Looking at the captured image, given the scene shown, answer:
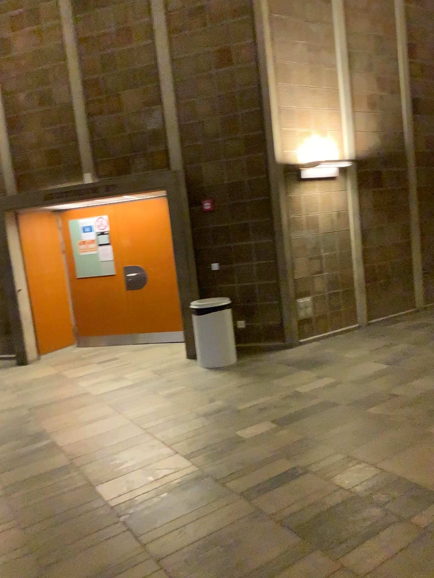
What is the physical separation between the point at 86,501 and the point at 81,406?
174 cm

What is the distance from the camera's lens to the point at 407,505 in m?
2.39

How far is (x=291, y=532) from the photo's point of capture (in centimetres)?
230

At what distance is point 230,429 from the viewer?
357 centimetres

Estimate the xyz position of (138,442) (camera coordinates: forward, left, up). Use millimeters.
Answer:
(3523, 573, -1174)

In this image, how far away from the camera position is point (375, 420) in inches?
134

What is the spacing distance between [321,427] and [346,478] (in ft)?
2.35

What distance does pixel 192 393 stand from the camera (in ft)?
14.9

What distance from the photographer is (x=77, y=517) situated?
264 cm

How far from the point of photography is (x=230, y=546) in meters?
2.25

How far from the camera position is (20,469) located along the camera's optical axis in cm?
331

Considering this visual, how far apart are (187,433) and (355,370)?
6.05ft

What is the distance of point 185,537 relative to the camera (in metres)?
2.36

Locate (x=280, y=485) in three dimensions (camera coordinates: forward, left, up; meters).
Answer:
(2.72, -0.36, -1.15)

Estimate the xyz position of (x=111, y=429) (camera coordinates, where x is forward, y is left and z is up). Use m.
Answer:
(3.84, 0.84, -1.17)
